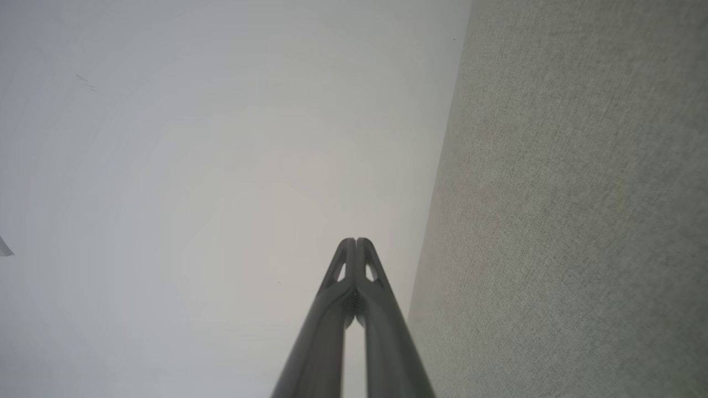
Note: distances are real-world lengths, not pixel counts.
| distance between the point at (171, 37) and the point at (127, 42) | 0.065 m. |
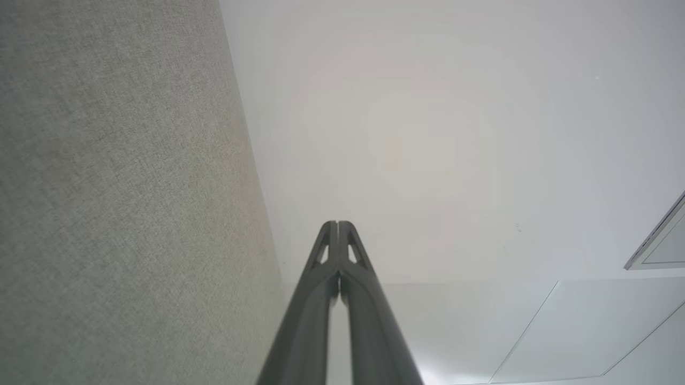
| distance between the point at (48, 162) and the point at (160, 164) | 0.075 m. |
